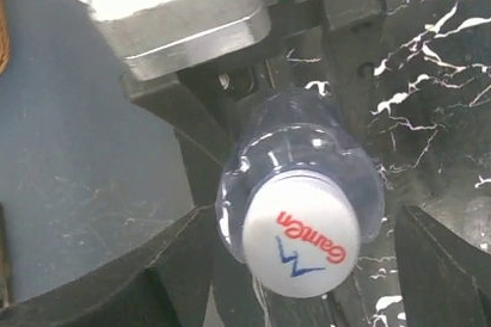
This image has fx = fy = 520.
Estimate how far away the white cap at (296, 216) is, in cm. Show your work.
Actual size ≈ 3.5 cm
Endpoints: (287, 172), (312, 296)
Size in the image = √((312 − 287)² + (296 − 172)²) = 126 px
Distance = focal length × actual size / size in the image = 520 × 3.5 / 126 = 14.4 cm
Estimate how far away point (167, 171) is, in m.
0.56
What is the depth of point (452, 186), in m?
0.42
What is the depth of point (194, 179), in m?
0.54
